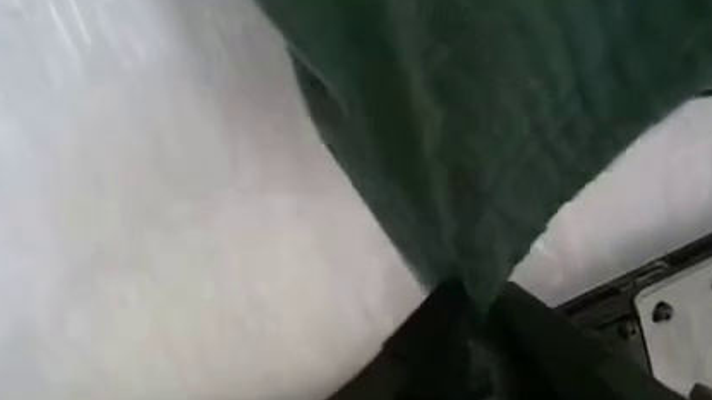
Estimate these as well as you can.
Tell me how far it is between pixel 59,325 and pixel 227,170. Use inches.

3.0 in

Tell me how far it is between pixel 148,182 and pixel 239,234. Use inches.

1.3 in

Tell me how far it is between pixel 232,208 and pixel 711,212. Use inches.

7.8 in

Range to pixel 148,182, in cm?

19.2 cm

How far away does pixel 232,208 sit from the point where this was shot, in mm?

197 mm

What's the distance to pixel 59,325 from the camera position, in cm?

19.7 cm

